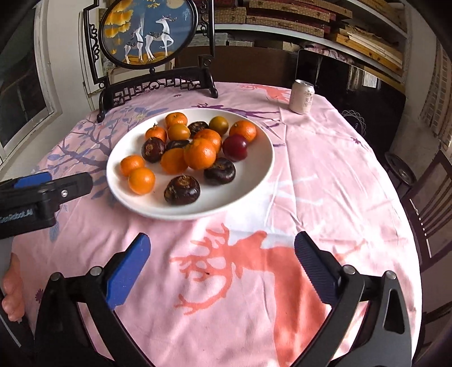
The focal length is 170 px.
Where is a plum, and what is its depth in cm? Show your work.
Location: (235, 147)
Edge pixels: (221, 147), (247, 148)
Span in the image = √((247 - 221)² + (148 - 147)²) = 26 px
Real span ≈ 3.7 cm
Depth = focal length × real span / span in the image = 170 × 3.7 / 26 = 24.2 cm
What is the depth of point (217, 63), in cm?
96.7
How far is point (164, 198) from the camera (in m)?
0.198
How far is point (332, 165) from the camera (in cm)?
26.7
